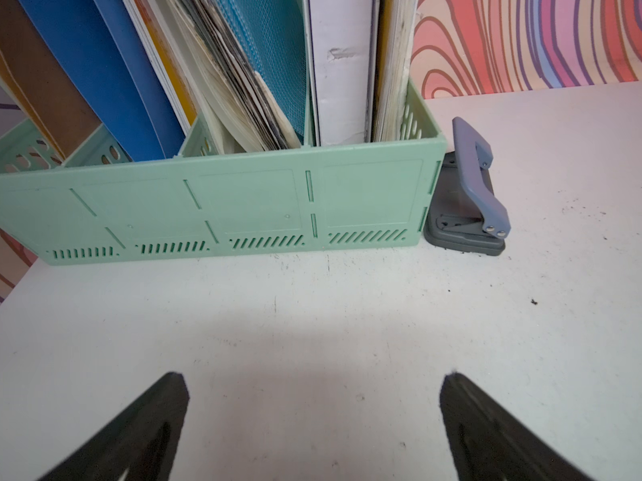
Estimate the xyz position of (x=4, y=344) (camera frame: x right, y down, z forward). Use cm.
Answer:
(-23.5, 7.2, 19.2)

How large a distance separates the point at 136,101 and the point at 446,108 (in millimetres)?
352

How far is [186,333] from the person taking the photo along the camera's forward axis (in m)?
0.189

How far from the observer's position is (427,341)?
0.580 ft

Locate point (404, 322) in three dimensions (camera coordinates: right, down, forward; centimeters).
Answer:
(5.6, 5.2, 18.5)

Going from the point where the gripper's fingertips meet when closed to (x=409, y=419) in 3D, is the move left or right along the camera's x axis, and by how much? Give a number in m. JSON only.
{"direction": "right", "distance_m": 0.052}

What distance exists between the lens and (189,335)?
0.187 metres

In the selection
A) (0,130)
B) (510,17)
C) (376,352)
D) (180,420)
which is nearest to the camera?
(180,420)

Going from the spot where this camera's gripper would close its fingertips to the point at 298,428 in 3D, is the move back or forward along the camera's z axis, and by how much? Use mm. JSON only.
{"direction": "forward", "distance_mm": 55}

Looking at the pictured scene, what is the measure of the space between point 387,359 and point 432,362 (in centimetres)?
2.7

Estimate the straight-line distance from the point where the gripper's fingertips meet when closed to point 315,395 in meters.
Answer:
0.075

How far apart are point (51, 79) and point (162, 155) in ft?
0.240

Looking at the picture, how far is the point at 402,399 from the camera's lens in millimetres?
157

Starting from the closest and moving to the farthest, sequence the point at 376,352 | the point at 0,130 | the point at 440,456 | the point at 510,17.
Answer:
1. the point at 440,456
2. the point at 376,352
3. the point at 0,130
4. the point at 510,17

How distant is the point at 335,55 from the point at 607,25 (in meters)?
0.425

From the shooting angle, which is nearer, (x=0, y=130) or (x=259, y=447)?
(x=259, y=447)

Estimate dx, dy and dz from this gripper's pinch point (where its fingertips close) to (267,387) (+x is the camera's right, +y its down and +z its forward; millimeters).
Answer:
(-30, 35, 69)

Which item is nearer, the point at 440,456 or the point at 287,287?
the point at 440,456

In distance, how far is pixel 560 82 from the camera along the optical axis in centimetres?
40.0

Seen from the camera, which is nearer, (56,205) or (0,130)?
(56,205)

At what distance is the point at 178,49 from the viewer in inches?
6.38

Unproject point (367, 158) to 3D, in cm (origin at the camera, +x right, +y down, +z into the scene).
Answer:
(2.7, -4.6, 16.1)

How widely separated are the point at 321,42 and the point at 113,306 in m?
0.237

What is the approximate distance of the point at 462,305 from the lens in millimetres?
190

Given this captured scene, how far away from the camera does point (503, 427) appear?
71mm

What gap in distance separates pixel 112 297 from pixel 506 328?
0.951ft

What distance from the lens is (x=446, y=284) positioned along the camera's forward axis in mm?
201
